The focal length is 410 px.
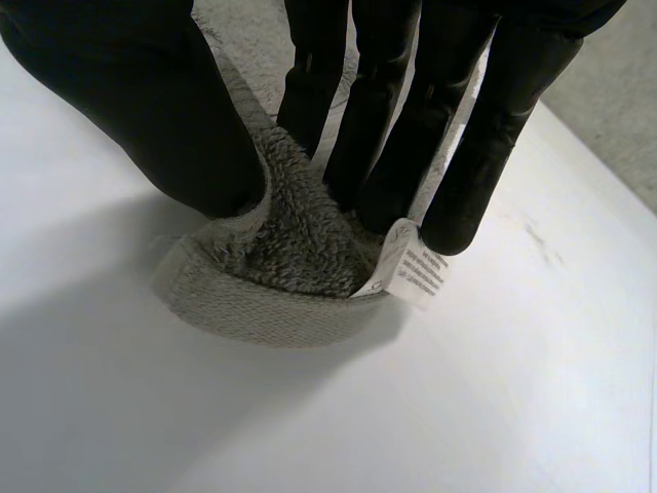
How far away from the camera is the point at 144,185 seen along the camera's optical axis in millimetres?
139

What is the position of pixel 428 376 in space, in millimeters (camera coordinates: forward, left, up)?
(157, -40, -52)

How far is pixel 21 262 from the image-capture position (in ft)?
0.351

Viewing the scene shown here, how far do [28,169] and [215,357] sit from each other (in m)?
0.080

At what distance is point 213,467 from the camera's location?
0.342 ft

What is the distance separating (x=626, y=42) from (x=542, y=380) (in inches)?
20.86

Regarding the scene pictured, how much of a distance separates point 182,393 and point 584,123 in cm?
64.2

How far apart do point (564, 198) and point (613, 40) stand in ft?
1.017

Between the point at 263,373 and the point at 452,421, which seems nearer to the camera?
the point at 263,373

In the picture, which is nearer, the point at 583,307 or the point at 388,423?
the point at 388,423

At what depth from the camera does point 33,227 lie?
0.113 meters

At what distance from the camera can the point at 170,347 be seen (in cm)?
11.4

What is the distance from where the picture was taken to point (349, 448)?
12.5 centimetres

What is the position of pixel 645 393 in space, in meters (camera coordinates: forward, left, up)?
(0.234, -0.187, -0.088)

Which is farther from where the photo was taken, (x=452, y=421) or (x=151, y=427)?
(x=452, y=421)

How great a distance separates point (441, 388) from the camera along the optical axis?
15.7 centimetres

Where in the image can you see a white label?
(411, 272)

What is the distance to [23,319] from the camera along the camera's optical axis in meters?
0.100
